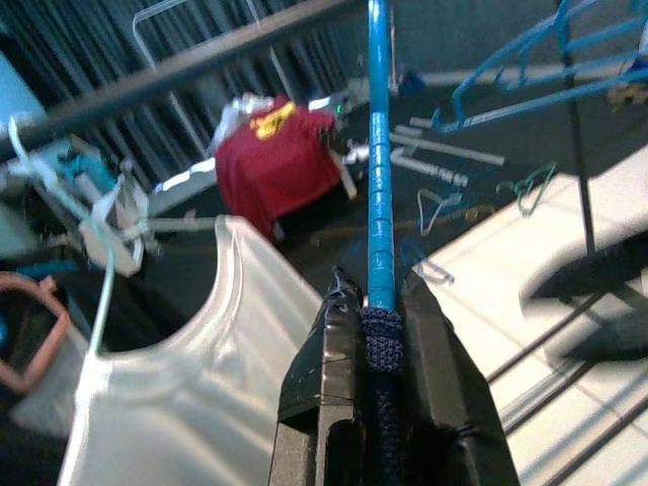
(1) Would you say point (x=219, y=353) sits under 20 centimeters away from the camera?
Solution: No
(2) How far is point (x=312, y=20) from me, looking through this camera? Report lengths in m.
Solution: 0.293 meters
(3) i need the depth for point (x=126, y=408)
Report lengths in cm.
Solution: 23.7 centimeters
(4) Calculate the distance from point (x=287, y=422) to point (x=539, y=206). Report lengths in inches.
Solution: 60.6 inches
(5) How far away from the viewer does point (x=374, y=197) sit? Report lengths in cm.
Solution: 11.6 centimeters
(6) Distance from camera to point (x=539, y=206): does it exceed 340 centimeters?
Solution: No
